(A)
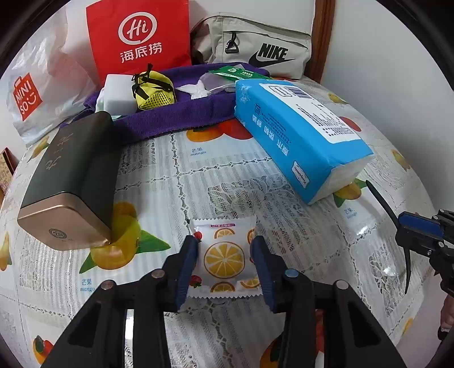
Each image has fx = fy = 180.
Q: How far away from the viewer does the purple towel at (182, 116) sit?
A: 7 inches
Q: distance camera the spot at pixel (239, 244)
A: 5 inches
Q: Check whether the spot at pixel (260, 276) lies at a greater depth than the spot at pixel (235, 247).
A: no
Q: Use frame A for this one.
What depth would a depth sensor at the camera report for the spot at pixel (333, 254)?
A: 5 inches
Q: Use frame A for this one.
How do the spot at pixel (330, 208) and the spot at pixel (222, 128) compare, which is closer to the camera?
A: the spot at pixel (330, 208)
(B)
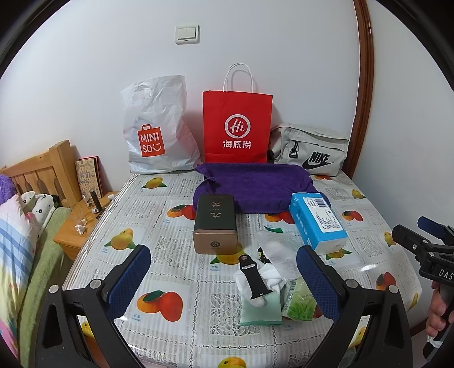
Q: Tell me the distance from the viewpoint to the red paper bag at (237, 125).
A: 21 inches
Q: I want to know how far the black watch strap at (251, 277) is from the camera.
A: 10 inches
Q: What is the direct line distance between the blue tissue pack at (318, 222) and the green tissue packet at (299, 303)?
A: 7 inches
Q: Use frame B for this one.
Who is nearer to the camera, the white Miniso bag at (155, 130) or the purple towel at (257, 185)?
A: the white Miniso bag
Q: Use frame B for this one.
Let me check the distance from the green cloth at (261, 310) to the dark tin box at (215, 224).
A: 7 inches
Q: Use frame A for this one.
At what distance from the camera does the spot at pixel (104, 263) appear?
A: 4 inches
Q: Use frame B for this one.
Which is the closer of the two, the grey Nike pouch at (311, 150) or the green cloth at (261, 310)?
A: the green cloth
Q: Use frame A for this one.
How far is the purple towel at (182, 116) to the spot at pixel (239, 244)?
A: 6 inches
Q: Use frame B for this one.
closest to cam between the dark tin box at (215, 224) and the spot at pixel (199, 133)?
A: the dark tin box at (215, 224)
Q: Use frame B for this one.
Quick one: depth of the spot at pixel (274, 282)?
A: 9 inches
